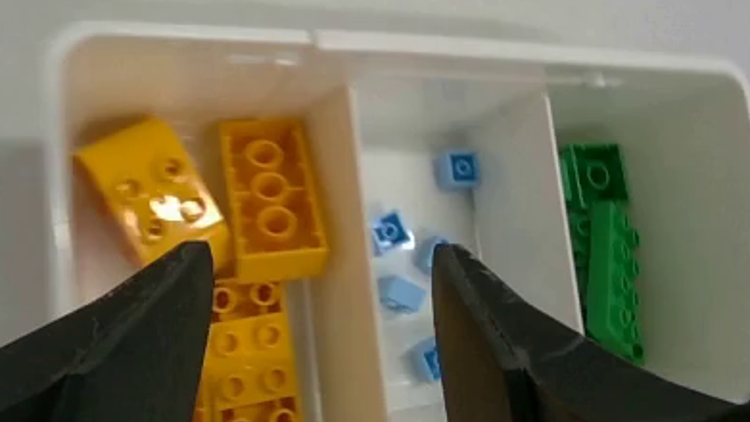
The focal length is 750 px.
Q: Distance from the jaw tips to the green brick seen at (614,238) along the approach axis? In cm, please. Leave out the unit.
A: 11.2
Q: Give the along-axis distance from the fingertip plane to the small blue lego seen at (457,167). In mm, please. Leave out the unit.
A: 139
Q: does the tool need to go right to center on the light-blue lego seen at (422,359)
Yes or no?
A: Yes.
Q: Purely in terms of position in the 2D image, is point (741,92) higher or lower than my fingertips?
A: Higher.
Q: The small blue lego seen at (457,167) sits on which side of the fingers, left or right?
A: right
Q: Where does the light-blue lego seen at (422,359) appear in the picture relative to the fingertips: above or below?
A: Below.
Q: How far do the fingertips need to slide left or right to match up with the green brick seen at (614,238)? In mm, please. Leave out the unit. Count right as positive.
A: 122
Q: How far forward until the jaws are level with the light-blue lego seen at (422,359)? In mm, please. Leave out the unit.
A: 63
